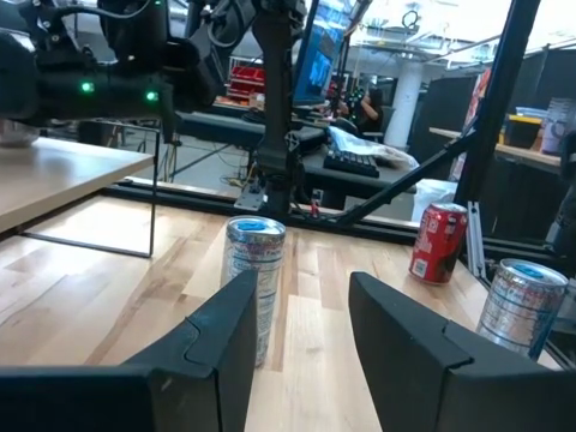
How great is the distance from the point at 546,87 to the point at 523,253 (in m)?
2.374

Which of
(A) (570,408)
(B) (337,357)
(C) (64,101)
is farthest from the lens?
(B) (337,357)

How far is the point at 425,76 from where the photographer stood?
4362mm

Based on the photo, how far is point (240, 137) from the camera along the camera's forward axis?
1.073 meters

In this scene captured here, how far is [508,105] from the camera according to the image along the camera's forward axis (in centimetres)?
69.5

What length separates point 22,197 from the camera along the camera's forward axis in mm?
280

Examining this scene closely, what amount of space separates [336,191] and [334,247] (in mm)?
301

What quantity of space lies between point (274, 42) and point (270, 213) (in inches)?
12.51

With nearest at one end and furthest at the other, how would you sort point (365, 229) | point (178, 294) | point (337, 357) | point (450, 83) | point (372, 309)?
1. point (372, 309)
2. point (337, 357)
3. point (178, 294)
4. point (365, 229)
5. point (450, 83)

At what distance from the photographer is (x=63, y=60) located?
0.341 m

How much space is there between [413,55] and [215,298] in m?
4.640

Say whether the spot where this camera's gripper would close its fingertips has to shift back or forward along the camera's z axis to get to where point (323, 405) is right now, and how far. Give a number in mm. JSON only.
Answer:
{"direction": "forward", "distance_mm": 222}

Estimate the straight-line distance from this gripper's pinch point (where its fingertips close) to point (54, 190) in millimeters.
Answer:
281

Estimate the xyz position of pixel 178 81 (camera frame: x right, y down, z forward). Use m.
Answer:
(-0.117, -0.143, 0.408)

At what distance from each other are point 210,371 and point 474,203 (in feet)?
2.571

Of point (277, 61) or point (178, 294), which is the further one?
point (277, 61)

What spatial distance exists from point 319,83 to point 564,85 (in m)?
2.016

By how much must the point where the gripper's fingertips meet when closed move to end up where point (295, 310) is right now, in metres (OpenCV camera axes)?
(0.004, 0.095, 0.366)

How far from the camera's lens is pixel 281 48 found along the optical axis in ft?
1.992

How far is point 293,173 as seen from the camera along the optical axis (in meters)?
0.756

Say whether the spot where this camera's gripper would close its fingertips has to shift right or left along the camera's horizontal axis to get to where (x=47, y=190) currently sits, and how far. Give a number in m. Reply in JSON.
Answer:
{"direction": "left", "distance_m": 0.200}

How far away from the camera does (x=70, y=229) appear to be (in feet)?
1.936

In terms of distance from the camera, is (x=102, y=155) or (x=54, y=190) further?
(x=102, y=155)

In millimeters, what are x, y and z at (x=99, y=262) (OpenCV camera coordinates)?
(-254, 62, 507)

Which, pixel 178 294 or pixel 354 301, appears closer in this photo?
pixel 354 301

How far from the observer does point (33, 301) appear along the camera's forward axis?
1.308 feet

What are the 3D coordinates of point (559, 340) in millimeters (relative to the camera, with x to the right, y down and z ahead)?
(358, 164, 523)
